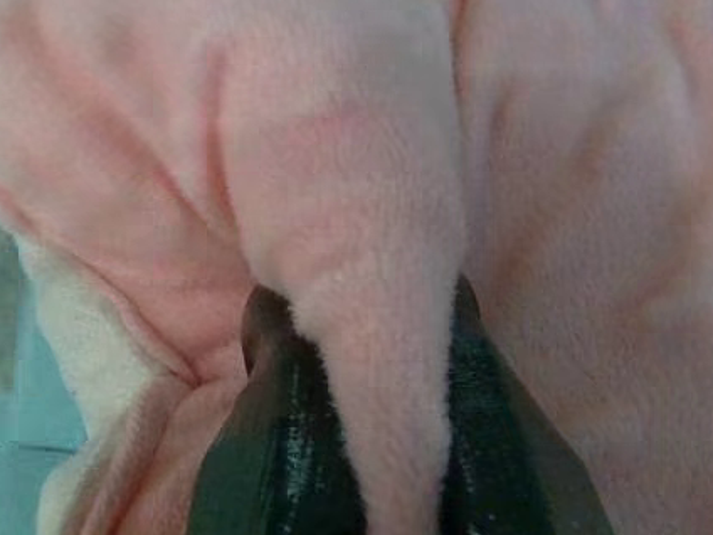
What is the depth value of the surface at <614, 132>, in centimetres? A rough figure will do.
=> 11 centimetres or so.
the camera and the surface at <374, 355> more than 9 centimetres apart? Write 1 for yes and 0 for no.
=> 0
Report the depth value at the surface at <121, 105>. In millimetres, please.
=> Approximately 89 millimetres.
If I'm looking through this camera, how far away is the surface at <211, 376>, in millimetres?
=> The camera is 115 millimetres from the surface at <211, 376>.
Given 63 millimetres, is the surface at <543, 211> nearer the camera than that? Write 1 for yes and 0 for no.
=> 0
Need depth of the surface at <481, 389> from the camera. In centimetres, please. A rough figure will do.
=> Approximately 6 centimetres.
